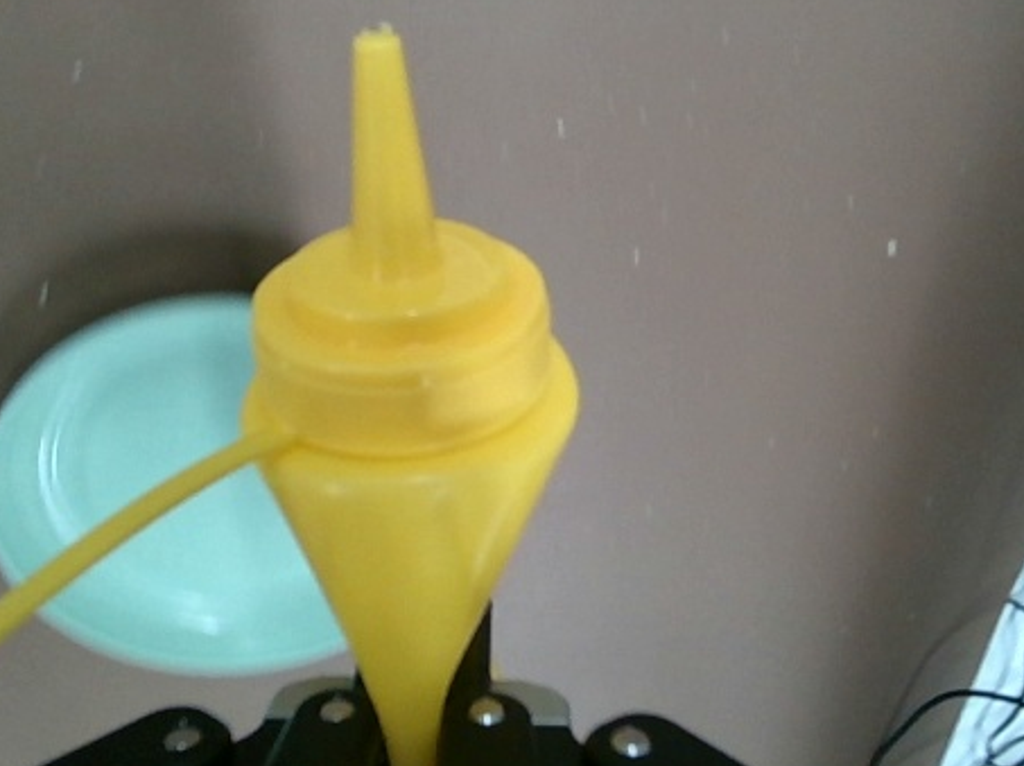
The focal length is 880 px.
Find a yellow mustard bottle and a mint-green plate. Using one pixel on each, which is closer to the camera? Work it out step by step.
Yellow mustard bottle: pixel (417, 380), depth ≈ 9.5 cm
Mint-green plate: pixel (211, 595), depth ≈ 41.8 cm
Depths: 9.5 < 41.8
Closer to the camera: yellow mustard bottle
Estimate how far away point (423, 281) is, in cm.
10.1
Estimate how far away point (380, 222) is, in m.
0.104
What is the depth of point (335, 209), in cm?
34.4
